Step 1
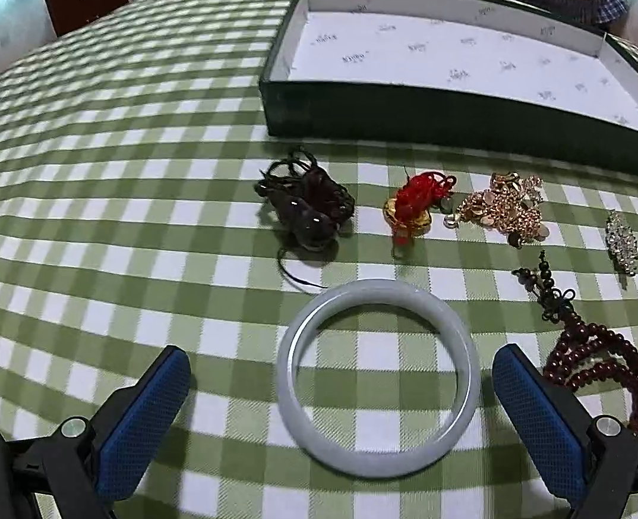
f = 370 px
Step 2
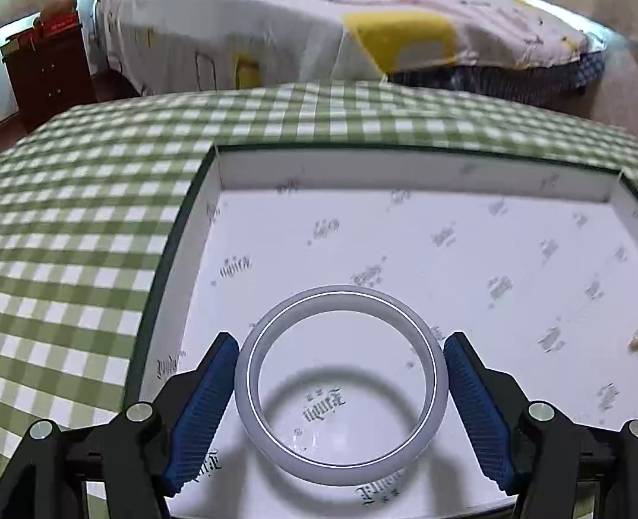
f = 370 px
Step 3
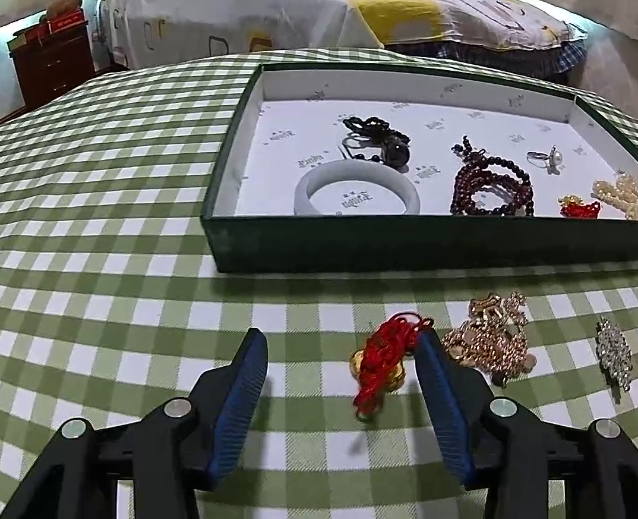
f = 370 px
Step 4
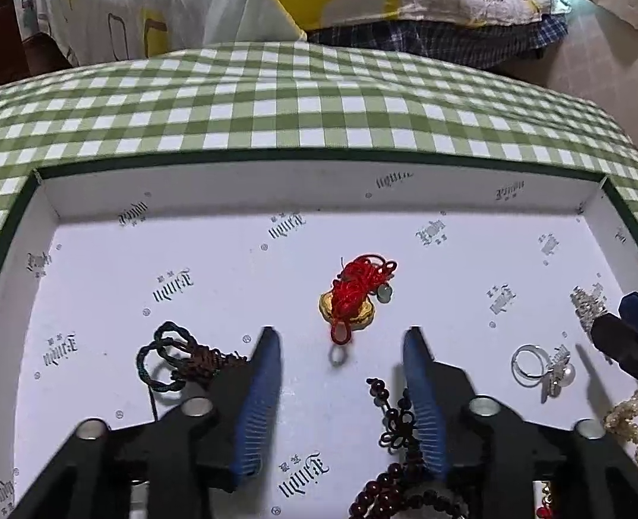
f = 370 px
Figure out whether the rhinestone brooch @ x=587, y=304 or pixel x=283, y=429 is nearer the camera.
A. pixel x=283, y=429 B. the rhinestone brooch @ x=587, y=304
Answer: A
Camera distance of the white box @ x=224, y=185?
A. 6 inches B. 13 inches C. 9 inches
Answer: A
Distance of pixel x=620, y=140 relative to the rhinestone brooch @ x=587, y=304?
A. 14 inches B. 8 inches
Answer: A
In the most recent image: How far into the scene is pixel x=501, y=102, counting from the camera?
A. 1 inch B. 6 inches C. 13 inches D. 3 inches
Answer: C
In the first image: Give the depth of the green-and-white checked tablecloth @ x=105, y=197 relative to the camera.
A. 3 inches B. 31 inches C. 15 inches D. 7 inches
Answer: D
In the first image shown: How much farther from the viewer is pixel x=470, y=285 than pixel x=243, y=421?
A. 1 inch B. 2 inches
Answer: A
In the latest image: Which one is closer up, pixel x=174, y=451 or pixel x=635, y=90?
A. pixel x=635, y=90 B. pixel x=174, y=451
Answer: B
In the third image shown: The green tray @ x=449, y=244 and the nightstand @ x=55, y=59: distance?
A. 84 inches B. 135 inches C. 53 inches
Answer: A
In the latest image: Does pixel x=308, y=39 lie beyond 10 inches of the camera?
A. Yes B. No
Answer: A
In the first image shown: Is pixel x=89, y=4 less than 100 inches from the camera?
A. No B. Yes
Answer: B
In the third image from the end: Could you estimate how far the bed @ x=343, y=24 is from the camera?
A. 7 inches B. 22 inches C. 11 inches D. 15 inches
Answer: D
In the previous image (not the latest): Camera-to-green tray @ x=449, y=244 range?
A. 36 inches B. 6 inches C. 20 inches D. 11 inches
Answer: B
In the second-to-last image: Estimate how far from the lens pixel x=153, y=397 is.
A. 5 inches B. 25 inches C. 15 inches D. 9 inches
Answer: A
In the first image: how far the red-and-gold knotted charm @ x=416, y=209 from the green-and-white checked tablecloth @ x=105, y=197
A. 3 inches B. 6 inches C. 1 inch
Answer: B
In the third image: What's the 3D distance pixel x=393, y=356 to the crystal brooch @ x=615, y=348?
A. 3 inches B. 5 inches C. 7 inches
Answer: B
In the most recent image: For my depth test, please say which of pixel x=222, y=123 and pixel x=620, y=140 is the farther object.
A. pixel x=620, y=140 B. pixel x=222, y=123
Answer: A
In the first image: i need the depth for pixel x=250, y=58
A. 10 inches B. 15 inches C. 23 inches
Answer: A
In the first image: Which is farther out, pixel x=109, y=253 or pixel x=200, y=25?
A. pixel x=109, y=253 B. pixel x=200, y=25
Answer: B
